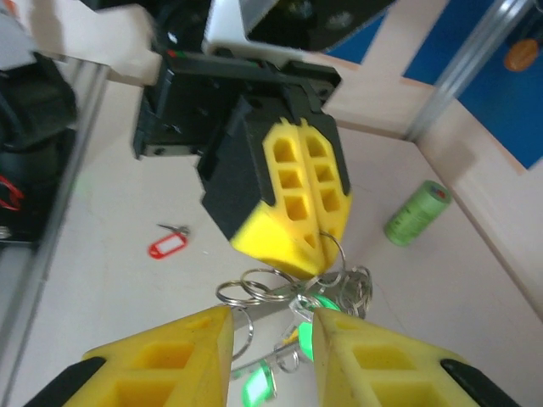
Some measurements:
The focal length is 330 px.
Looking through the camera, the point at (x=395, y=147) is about 78.7 cm away.
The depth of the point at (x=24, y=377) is 27.5 cm.
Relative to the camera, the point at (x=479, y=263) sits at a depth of 58.6 cm.
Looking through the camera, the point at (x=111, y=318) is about 32.7 cm away.
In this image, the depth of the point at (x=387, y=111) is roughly 81.6 cm.
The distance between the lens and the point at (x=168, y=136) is 15.2 cm.
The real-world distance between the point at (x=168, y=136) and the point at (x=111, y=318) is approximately 25.2 cm.
